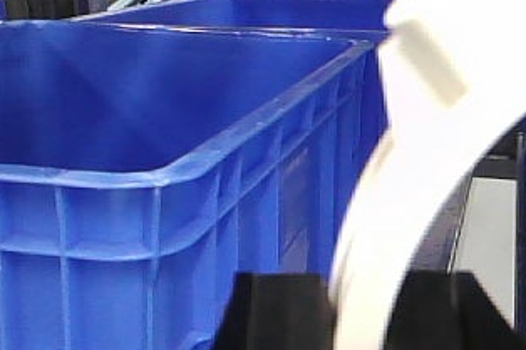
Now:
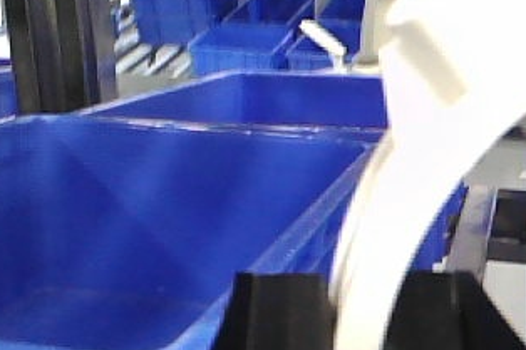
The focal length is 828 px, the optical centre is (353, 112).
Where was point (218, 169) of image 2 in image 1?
[209, 69]
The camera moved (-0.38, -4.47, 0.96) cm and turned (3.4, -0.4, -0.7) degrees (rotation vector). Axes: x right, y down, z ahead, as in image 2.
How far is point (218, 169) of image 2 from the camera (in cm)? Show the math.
Match in image 1: (209, 69)
Lens distortion: small
With the camera's turn undone = (209, 69) rotated by (-3.4, 0.4, 0.7) degrees = (215, 116)
Shift in y = 116 - 169 = -53 px
Pixels from centre = 116 - 112 = 4 px
Depth = (focal length × move down - pixels from centre × move ahead) / shift = (828 × (-4.47) - 4 × 0.96) / (-53) = (-3701.16 - 3.84) / (-53) = -3705 / (-53) = 69.9 cm
